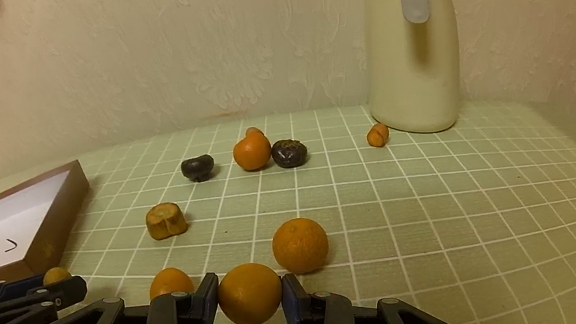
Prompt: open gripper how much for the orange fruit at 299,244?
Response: About 3.8 cm

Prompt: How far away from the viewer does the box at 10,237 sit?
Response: About 33.9 cm

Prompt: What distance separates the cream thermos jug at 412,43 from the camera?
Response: About 27.6 cm

